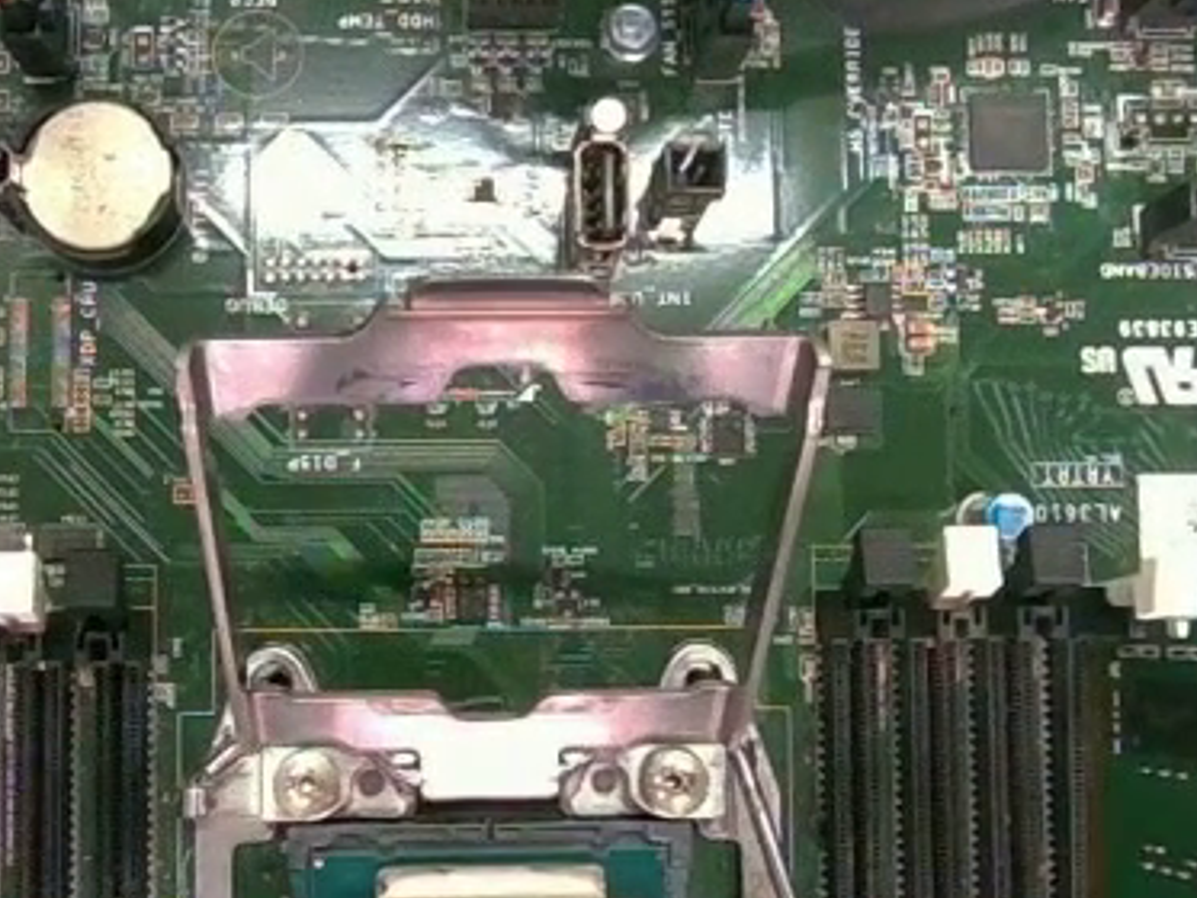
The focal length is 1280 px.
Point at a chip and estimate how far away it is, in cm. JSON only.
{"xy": [1009, 120], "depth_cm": 17.3}
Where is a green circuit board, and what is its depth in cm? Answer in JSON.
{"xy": [951, 206], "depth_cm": 17.2}
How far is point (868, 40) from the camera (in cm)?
17.4
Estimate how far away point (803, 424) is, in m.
0.17
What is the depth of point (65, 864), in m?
0.16
